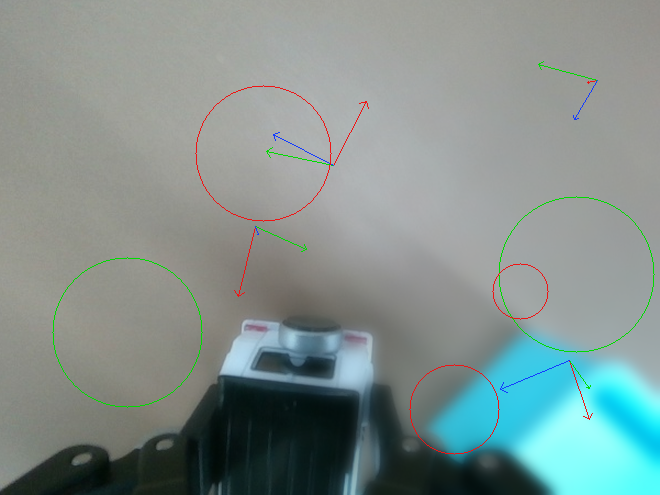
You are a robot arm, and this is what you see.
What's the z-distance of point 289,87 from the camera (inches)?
12.0in
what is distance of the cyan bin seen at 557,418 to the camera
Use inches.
9.0in
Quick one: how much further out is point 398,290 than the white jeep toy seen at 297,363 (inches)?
7.2in
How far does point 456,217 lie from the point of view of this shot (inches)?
12.5in
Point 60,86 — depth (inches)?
12.0in
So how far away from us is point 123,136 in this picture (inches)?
12.2in
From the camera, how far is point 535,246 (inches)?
12.6in
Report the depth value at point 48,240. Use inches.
12.6in
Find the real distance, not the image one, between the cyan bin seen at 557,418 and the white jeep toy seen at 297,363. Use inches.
6.7in
